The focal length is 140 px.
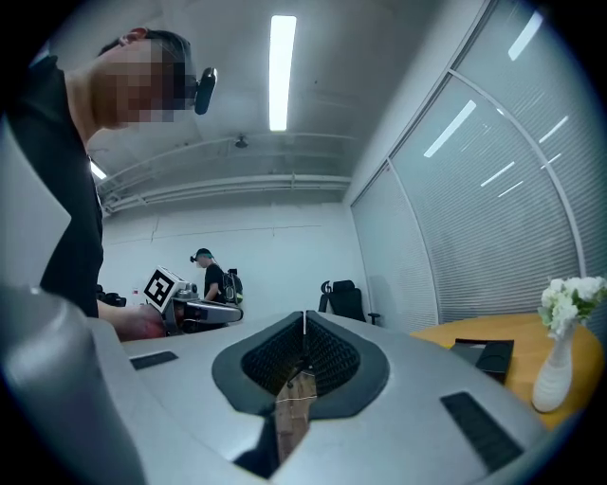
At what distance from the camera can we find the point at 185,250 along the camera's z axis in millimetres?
2157

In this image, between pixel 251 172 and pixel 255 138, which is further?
pixel 251 172

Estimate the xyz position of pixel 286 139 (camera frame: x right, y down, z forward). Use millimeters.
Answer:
(-297, -1800, 2192)

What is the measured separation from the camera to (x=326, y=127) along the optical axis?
1.976 m

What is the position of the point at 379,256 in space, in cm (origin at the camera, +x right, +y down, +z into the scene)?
(98.5, 18.2, 173.1)

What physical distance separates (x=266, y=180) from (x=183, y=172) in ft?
6.494

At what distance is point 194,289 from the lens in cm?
26.3

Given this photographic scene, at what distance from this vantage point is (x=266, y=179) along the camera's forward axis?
201.4 centimetres

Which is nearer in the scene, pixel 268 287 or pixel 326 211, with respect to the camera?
pixel 268 287

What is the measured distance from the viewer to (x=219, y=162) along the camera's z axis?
2336 mm

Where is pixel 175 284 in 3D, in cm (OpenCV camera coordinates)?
(-23.7, 7.9, 20.8)

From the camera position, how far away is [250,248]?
2.278 meters

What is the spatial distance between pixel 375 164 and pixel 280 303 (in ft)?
7.723

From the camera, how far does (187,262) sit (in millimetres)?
2102

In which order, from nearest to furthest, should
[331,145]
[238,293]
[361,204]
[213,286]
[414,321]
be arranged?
[414,321] → [213,286] → [238,293] → [361,204] → [331,145]

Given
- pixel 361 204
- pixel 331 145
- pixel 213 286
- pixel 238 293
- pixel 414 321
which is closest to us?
pixel 414 321

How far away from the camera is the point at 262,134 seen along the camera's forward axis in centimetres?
159.5

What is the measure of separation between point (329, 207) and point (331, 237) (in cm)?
57.4

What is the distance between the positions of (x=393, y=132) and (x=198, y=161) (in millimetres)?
3036

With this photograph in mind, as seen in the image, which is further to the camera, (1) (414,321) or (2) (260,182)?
(2) (260,182)

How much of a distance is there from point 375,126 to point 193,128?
274.7 cm

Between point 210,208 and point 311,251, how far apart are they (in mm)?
2069

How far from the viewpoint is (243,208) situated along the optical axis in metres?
2.462
